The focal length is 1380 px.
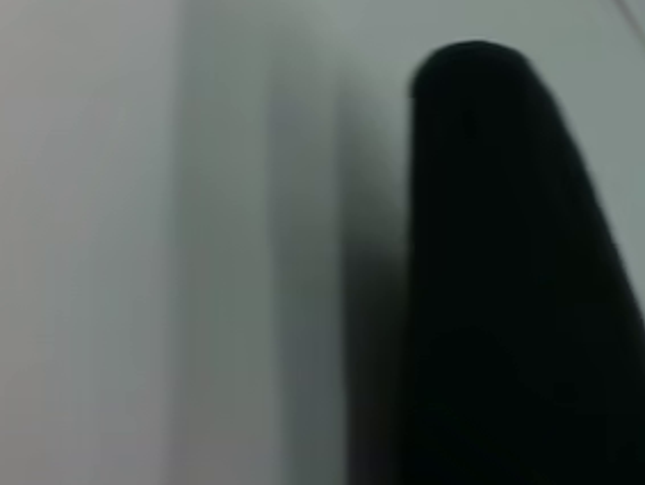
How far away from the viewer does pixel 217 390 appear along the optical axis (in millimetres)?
193

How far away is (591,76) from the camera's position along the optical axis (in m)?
0.392

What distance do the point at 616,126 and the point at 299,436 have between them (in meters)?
0.220

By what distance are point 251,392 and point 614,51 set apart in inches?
9.91

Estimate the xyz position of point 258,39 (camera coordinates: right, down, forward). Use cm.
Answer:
(-1.1, -3.4, 22.9)

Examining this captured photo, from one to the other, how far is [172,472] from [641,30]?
31.7cm

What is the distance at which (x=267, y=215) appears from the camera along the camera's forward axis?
21.7 cm

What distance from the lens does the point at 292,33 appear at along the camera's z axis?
24.0 cm

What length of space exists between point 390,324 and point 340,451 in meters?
0.033

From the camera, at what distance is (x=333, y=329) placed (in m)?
0.226

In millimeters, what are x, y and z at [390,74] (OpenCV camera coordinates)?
(13, -33, 271)

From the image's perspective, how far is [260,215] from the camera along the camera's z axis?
0.216 m

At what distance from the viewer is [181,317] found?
19.1cm

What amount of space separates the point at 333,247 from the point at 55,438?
80 mm

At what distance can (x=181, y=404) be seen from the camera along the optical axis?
18.6 centimetres

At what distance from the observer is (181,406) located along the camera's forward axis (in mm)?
186

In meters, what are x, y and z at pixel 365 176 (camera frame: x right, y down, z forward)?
(0.008, -0.012, 0.250)
